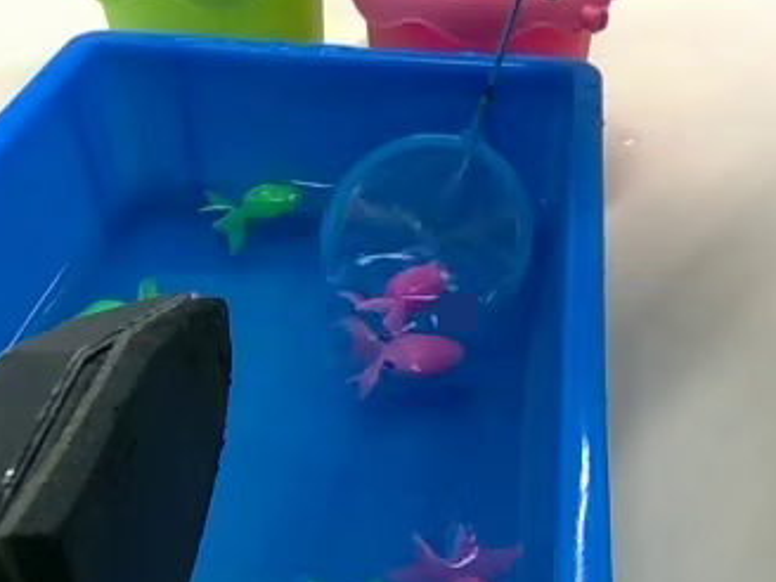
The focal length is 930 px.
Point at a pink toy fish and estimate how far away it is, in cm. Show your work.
Location: (412, 356)
Edge pixels: (358, 357), (459, 344)
Apparent span = √((459 - 358)² + (357 - 344)²) = 102 px
Actual span ≈ 3.3 cm
Depth = focal length · actual span / apparent span = 930 · 3.3 / 102 = 30.1 cm
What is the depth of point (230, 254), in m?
0.348
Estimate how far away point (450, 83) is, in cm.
31.7
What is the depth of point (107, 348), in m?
0.072
